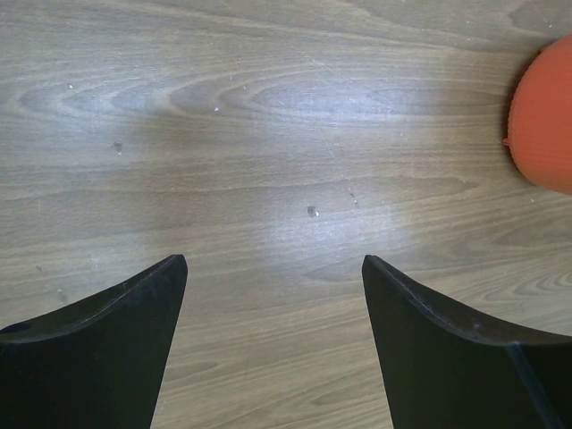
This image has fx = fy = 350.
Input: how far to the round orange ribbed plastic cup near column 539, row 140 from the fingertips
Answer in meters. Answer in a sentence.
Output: The Euclidean distance from the gripper fingertips to the round orange ribbed plastic cup near column 539, row 140 is 0.274 m.
